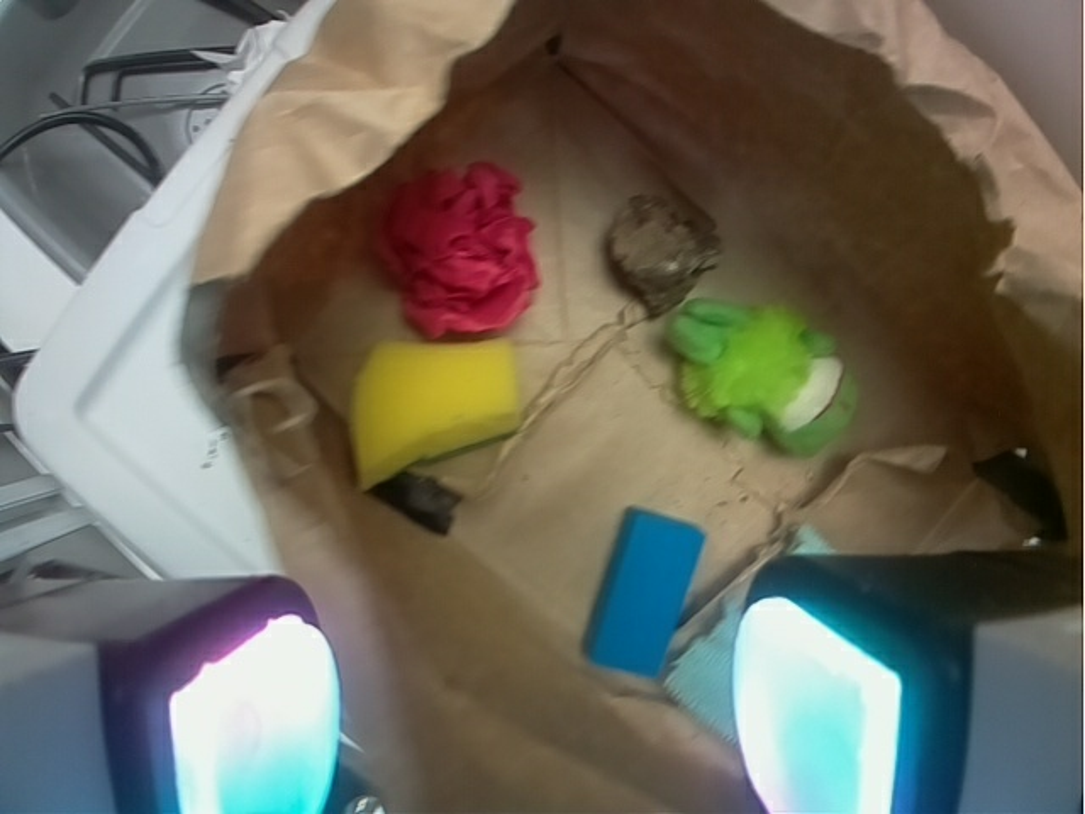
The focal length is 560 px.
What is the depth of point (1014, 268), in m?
0.11
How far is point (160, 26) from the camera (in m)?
0.23
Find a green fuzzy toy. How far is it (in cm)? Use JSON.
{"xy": [760, 372], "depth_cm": 18.5}
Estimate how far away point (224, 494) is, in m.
0.23
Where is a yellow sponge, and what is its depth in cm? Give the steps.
Location: (434, 404)
Opposite edges: (347, 419), (519, 398)
Span in the image = √((519 − 347)² + (419 − 398)²) = 173 px
Real span ≈ 5.8 cm
Depth = focal length × real span ÷ span in the image = 560 × 5.8 ÷ 173 = 18.8 cm
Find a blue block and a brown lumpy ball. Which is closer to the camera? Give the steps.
Blue block: pixel (645, 589), depth ≈ 21.1 cm
Brown lumpy ball: pixel (663, 250), depth ≈ 18.3 cm
Compare the depths: 18.3 < 21.1
Closer: brown lumpy ball
